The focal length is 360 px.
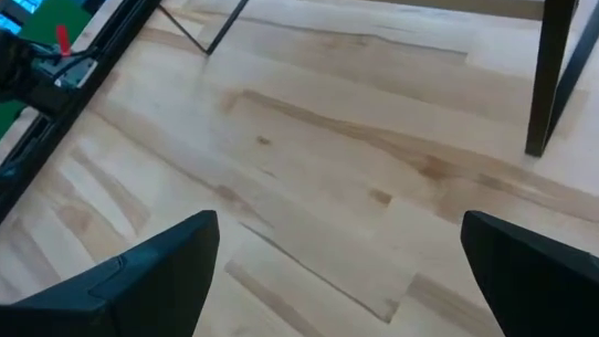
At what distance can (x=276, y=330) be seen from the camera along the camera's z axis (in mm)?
292

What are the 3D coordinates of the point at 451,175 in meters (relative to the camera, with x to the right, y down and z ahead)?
(0.119, 0.005, 0.275)

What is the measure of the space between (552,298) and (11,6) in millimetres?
1834

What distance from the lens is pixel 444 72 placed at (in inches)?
12.32

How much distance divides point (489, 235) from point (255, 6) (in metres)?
0.471

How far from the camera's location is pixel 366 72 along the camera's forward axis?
35.4 centimetres

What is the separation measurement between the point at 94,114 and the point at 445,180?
53.0cm

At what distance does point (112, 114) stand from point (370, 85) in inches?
15.74

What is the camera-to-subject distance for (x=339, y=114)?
34.9 cm

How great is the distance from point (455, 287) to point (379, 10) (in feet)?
0.937

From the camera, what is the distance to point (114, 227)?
43.7 cm

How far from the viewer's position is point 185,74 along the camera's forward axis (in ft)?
1.630

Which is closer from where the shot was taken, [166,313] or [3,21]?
[166,313]

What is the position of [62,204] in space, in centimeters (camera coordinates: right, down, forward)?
(-32.8, 5.1, 50.9)

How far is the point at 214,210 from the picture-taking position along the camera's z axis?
37.4 cm

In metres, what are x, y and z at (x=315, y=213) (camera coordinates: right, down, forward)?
(0.015, 0.040, 0.318)

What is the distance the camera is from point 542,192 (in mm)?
240

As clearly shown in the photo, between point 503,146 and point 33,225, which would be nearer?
point 503,146

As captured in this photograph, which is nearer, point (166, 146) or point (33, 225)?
point (166, 146)

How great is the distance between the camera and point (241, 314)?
0.313 m

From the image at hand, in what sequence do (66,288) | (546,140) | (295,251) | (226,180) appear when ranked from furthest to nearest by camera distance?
1. (226,180)
2. (295,251)
3. (546,140)
4. (66,288)

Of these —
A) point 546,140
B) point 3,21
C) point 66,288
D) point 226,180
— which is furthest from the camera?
point 3,21

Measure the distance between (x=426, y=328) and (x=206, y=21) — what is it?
1.591 feet
